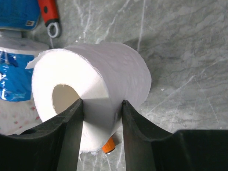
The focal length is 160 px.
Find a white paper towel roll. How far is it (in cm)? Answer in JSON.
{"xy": [112, 76], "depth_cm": 13.7}
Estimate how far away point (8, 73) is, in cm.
27.4
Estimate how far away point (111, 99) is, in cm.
12.7
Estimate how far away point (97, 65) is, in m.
0.13
